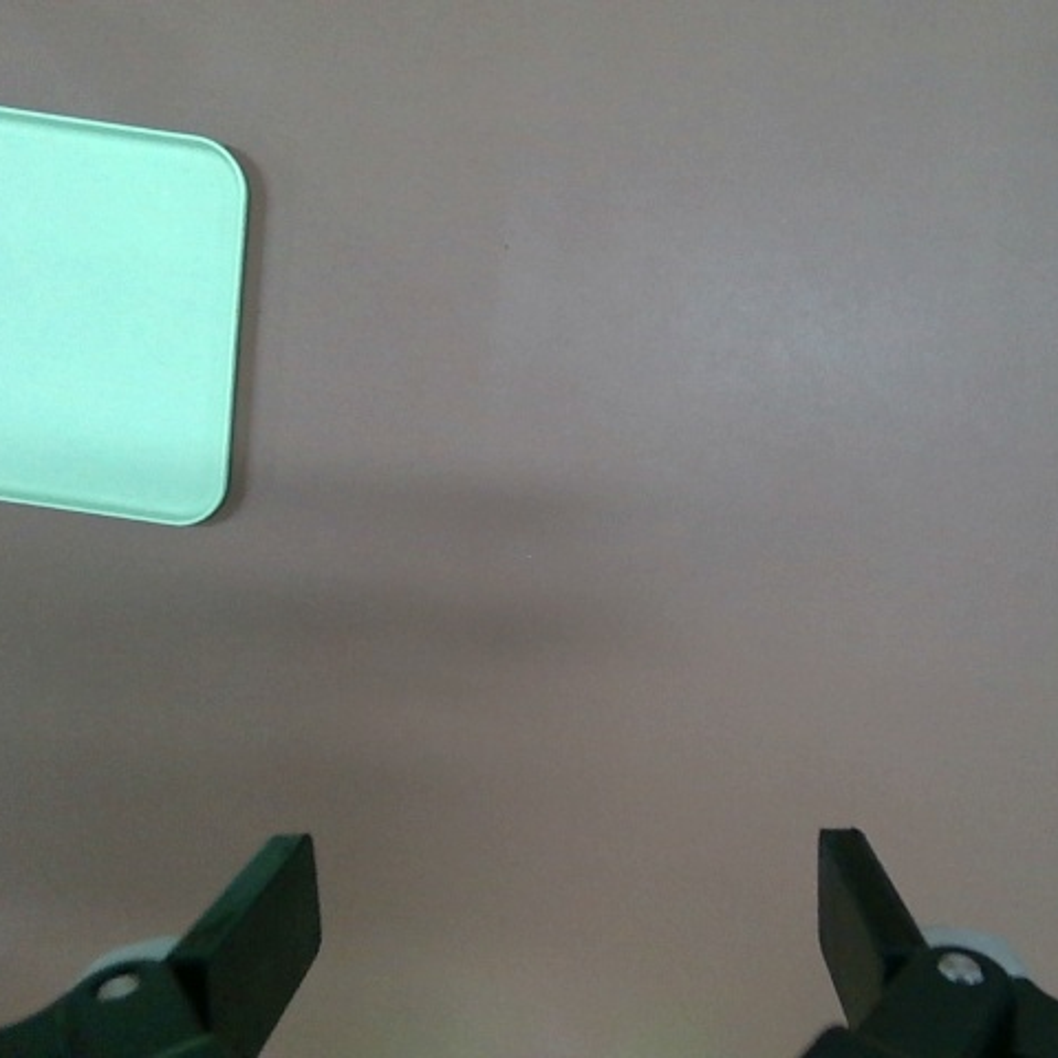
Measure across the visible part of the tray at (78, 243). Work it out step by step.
True size ≈ 26.5 cm
Edge pixels: (56, 504), (83, 120)
Size in the image = √((83 − 56)² + (504 − 120)²) = 385 px
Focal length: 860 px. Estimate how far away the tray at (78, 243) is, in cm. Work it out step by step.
Depth = focal length × true size / size in the image = 860 × 26.5 / 385 = 59.2 cm
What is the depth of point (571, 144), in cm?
56.8
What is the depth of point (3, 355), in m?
0.595
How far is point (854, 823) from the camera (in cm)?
63.8
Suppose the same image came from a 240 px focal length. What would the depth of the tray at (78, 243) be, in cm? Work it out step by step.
Depth = focal length × true size / size in the image = 240 × 26.5 / 385 = 16.5 cm
